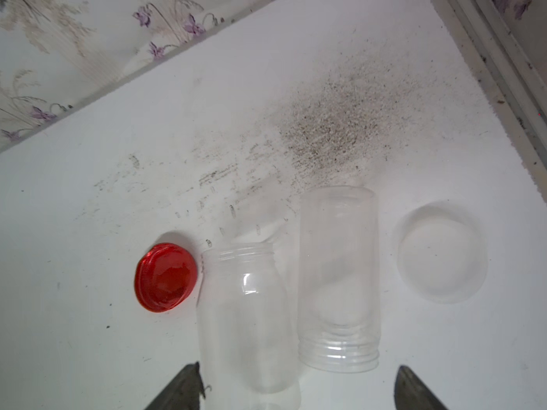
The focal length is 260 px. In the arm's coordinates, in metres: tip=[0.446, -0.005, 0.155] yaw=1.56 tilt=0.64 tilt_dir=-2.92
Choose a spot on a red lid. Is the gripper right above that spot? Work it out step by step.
Red lid: pixel (167, 266)
Going straight down, the gripper lands at: (325, 318)
Offset right in the picture ≈ -0.161 m
Offset up in the picture ≈ 0.044 m
Picture right, in the arm's axes = (cos(yaw), sin(yaw)) = (cos(1.56), sin(1.56)) = (0.011, 1.000)
Picture up, in the arm's axes = (-sin(yaw), cos(yaw)) = (-1.000, 0.011)
Move = offset right · picture right + offset up · picture up = -0.161 · (0.011, 1.000) + 0.044 · (-1.000, 0.011) = (-0.046, -0.161) m
Goal = tip + move = (0.446, -0.005) + (-0.046, -0.161) = (0.400, -0.166) m
Length of the move = √((-0.046)² + (-0.161)²) = 0.167 m
Lined up (within 0.02 m)? 0.167 ≥ 0.02, so no
